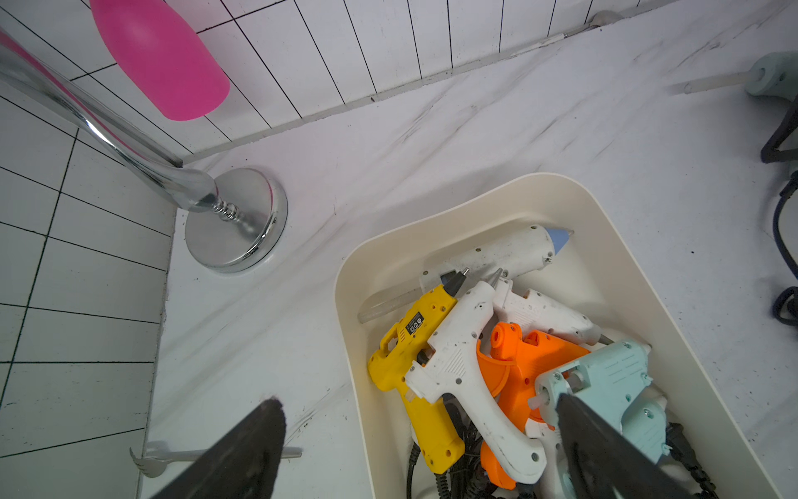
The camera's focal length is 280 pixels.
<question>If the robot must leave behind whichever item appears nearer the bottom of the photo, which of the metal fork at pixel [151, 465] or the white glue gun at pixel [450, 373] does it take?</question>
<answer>the white glue gun</answer>
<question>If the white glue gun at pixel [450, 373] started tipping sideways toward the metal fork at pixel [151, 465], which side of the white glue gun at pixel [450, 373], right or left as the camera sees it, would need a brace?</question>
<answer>left</answer>
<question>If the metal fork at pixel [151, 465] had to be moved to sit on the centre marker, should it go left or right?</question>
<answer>right</answer>
